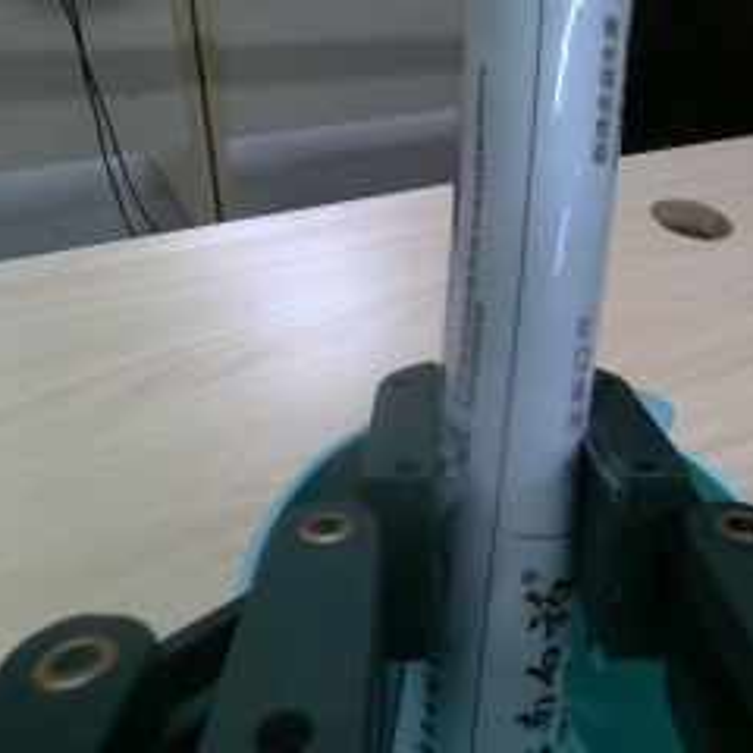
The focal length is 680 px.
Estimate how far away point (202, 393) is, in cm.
26.5
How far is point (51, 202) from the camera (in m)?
1.540
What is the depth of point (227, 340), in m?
0.289
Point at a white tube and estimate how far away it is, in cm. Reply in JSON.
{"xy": [547, 45], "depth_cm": 7.4}
